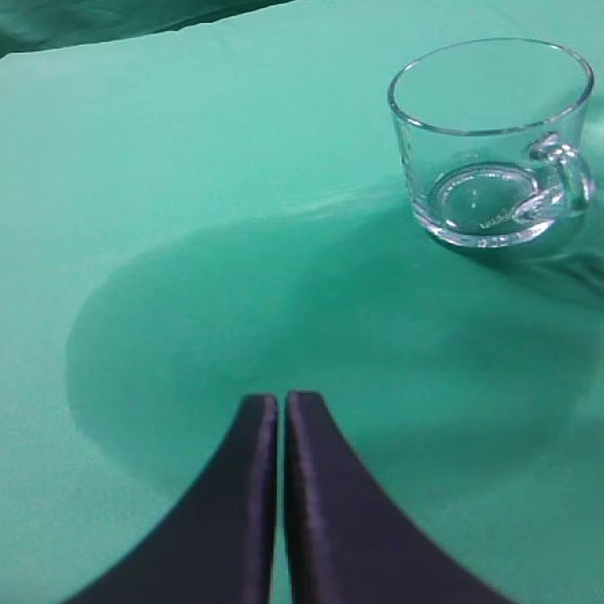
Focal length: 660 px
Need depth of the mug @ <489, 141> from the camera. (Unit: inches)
11.4in.
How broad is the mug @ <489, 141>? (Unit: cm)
8.1cm.
